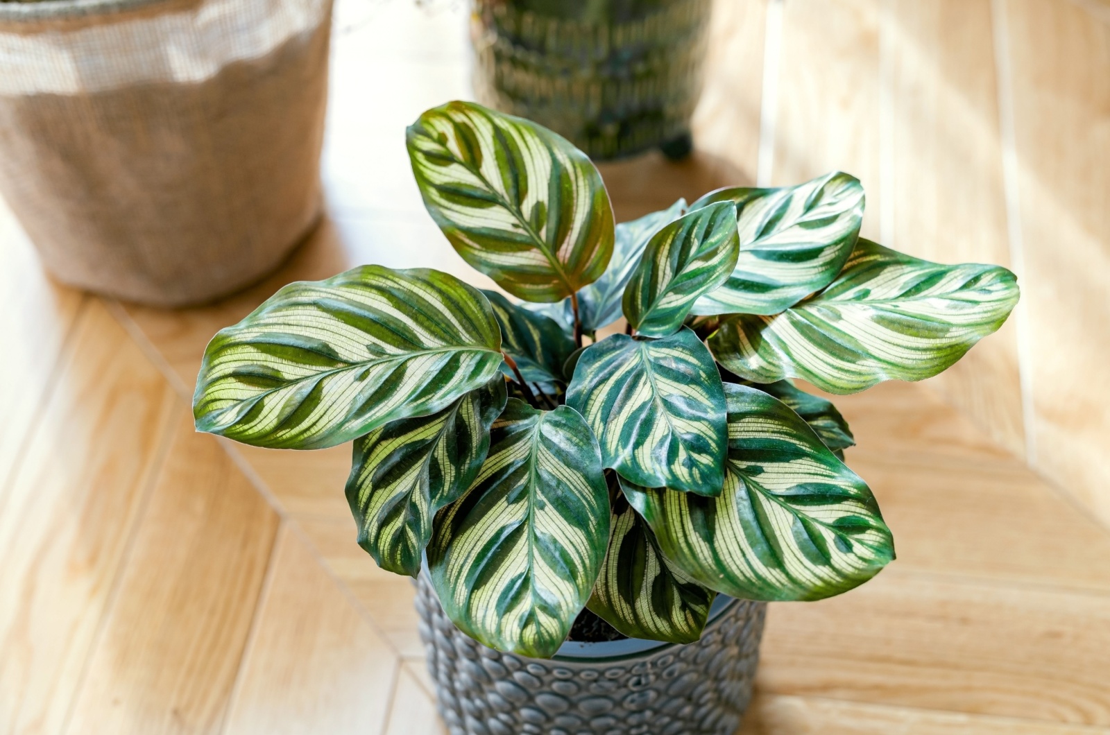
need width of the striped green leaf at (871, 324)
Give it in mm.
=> 61 millimeters.
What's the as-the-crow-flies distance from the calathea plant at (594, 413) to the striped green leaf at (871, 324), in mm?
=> 125 millimeters.
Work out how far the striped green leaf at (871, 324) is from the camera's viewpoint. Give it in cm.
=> 68.1 centimeters.
